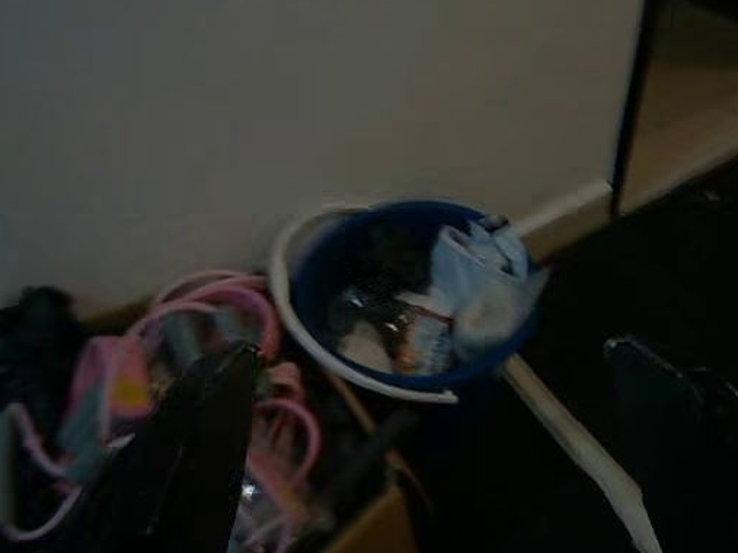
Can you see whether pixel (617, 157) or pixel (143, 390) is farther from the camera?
pixel (617, 157)
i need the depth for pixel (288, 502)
around 19.9 in
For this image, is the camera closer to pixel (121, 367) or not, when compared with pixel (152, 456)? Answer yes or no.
no
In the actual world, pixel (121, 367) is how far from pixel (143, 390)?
around 1.1 in
